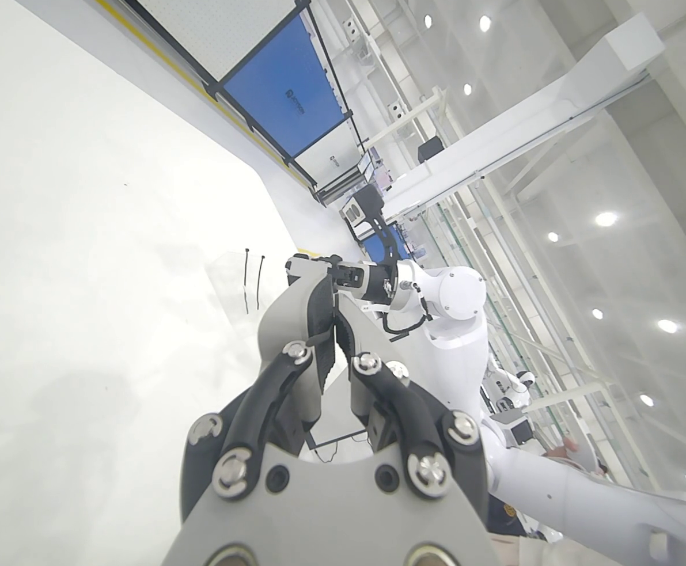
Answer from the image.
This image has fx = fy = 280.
Depth of pixel (492, 106) from the viewer? No need to be exact. Don't use digits.

Three hundred forty-seven centimetres

Judge whether pixel (371, 81) lies more than 1000 centimetres away from the camera.

No

Which one's further back, pixel (98, 432) or pixel (571, 137)?

Pixel (571, 137)

